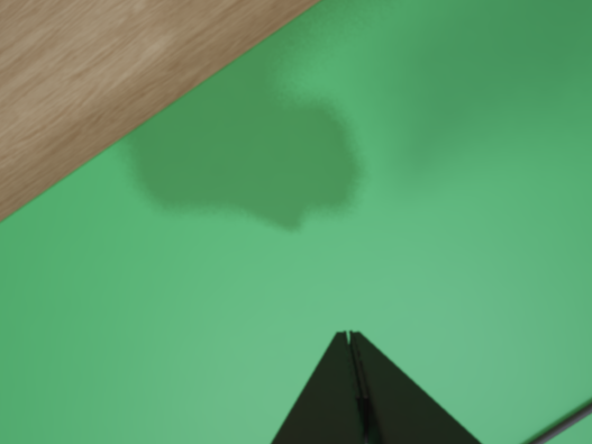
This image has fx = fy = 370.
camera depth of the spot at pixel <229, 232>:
7.8 inches
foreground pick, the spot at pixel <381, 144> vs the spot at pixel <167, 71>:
The spot at pixel <381, 144>
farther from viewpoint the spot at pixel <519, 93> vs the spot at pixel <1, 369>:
The spot at pixel <1, 369>
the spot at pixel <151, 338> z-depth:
8.2 inches
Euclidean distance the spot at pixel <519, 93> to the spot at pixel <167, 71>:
35.7 inches
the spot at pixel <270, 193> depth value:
7.6 inches
